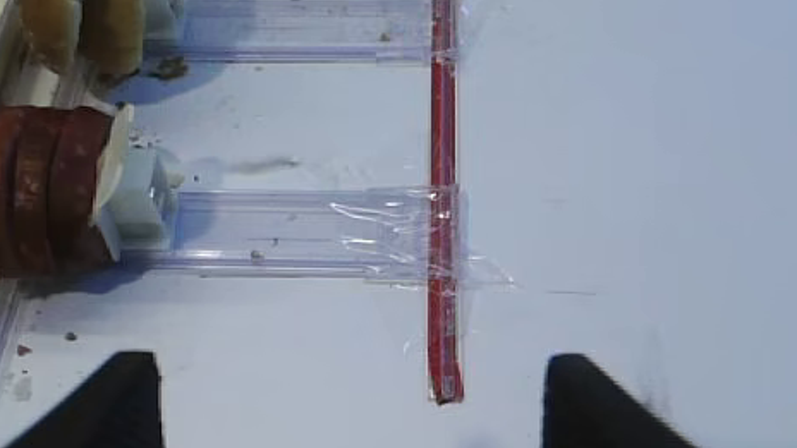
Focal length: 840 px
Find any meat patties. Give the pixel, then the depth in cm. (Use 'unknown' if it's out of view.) (6,186), 25.9 centimetres
